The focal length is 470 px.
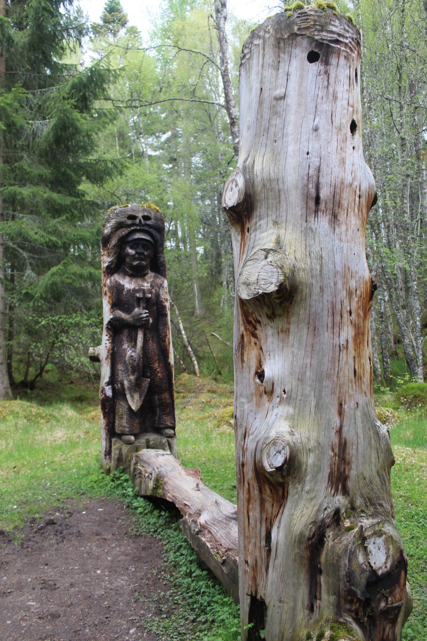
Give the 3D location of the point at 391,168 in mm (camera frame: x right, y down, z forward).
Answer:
(4569, -3899, 12188)

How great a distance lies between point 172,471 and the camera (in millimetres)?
5238

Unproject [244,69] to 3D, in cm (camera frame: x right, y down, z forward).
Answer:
(18, -149, 282)

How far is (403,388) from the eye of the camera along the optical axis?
34.7 feet

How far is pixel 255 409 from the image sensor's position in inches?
102

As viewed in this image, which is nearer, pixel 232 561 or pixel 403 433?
pixel 232 561

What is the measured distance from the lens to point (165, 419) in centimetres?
656

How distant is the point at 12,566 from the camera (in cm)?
421

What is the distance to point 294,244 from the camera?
253cm

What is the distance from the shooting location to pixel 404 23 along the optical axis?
40.8 feet

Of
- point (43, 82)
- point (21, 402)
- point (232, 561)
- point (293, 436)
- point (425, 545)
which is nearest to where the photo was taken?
point (293, 436)

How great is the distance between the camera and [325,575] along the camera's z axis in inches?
88.0

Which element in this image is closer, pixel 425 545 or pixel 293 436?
pixel 293 436

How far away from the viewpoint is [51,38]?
46.8ft

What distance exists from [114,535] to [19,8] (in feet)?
53.2

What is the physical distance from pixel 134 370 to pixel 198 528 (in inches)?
110

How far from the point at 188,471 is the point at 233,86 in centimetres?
2146

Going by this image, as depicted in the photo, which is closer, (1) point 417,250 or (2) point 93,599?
(2) point 93,599

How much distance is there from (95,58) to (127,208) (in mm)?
9685

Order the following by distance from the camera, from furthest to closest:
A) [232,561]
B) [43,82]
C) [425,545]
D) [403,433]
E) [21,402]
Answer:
[43,82] → [21,402] → [403,433] → [425,545] → [232,561]

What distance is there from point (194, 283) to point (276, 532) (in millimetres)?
20674

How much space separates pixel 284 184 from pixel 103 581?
348 centimetres

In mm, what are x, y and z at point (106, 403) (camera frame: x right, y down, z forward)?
(-1426, 1114, 6340)
